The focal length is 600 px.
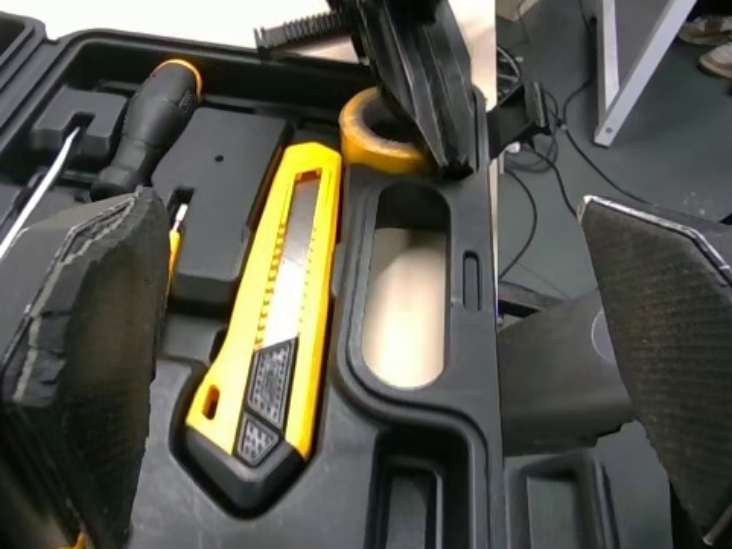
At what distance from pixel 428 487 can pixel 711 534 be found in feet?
0.363

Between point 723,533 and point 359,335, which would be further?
point 359,335

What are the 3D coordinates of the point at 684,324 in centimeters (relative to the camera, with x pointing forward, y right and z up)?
(7.5, 3.9, -0.6)

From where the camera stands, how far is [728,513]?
69 mm

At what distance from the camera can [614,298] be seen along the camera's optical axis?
93 millimetres

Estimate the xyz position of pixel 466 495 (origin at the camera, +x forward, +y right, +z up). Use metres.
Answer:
(0.161, 0.026, -0.058)

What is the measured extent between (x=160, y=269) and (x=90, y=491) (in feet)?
0.122

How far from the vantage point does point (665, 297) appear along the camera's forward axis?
7.9cm

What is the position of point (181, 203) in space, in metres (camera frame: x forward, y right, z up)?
(0.226, -0.071, 0.027)

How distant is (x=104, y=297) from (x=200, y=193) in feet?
0.519

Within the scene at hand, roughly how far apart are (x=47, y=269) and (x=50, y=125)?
0.198 m

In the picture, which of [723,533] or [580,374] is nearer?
[723,533]

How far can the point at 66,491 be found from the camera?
0.201ft

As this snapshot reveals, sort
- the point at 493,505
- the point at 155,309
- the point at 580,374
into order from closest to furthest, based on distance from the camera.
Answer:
the point at 155,309
the point at 493,505
the point at 580,374

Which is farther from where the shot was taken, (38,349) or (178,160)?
(178,160)

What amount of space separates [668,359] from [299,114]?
0.734 ft

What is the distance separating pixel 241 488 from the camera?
161 millimetres

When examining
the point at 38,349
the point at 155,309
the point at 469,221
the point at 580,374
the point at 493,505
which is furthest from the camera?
the point at 580,374

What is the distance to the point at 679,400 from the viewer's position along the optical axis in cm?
7.7

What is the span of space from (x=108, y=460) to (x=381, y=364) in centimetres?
13.4

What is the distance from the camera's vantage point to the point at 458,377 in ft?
0.576

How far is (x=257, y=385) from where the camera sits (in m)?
0.174

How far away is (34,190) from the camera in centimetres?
21.6
